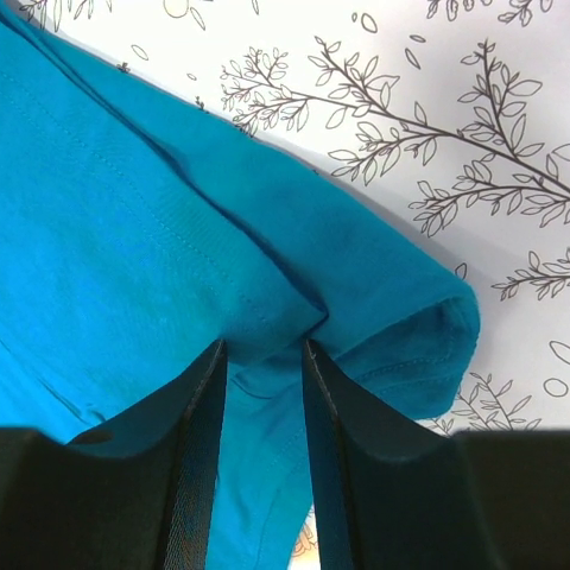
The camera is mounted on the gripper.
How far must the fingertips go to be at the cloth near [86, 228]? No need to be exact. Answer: 73 millimeters
